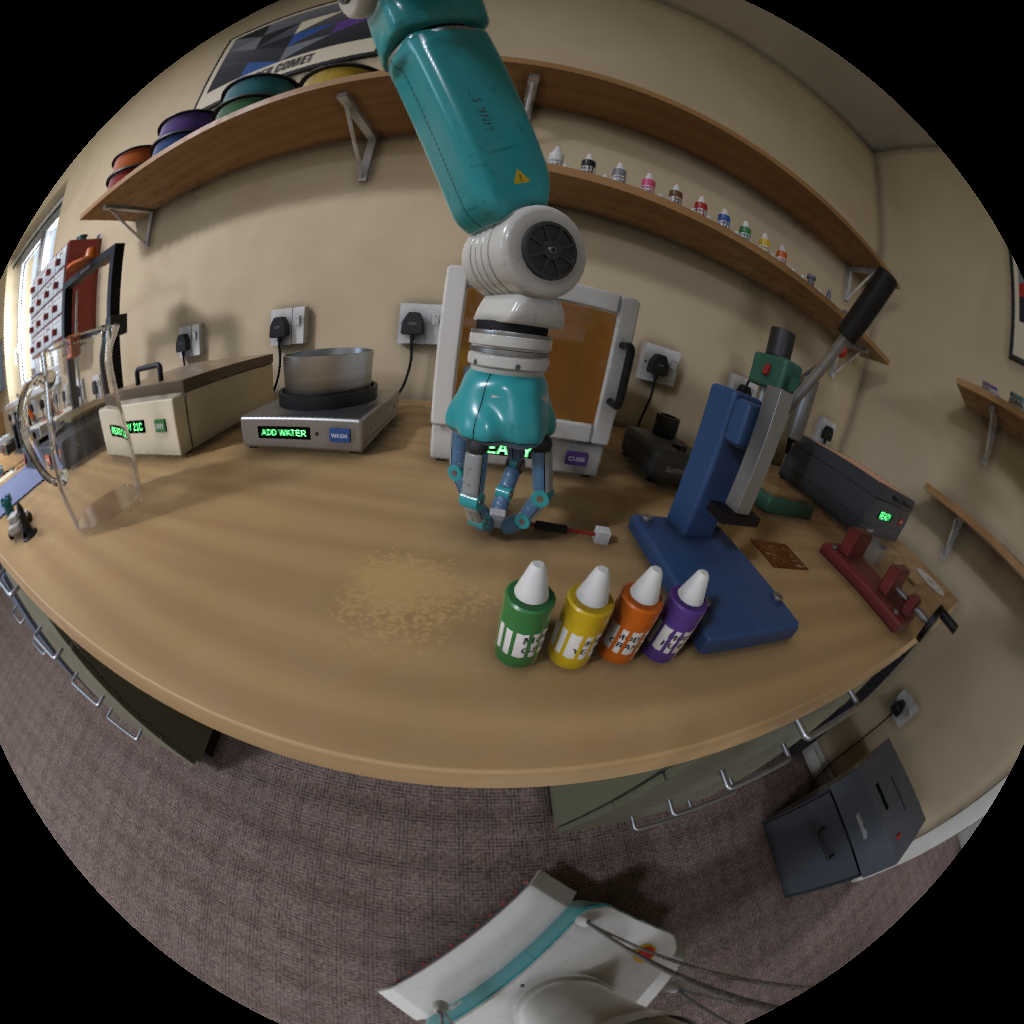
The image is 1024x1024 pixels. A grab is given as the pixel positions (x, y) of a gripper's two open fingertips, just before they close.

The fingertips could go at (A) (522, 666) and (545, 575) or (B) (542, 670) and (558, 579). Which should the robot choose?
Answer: A

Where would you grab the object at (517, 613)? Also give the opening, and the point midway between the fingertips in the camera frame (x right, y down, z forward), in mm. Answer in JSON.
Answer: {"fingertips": [[493, 595], [561, 623]], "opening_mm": 40, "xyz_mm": [8, 51, 173]}

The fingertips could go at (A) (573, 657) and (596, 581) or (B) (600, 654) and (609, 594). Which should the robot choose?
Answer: A

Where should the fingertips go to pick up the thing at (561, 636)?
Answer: [[564, 570], [593, 666]]

